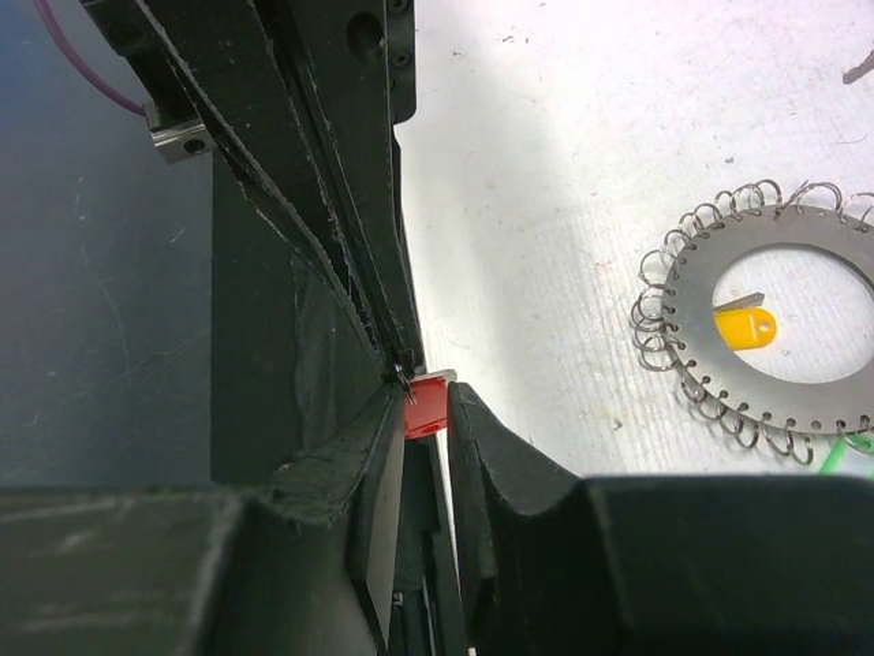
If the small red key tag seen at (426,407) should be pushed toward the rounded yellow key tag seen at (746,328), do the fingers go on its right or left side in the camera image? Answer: left
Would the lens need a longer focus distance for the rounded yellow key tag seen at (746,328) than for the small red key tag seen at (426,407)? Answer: yes
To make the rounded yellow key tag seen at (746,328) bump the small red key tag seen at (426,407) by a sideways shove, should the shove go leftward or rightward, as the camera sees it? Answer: leftward
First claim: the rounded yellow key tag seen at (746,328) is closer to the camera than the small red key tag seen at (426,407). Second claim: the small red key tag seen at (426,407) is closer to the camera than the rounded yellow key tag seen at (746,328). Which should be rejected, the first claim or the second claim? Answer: the first claim
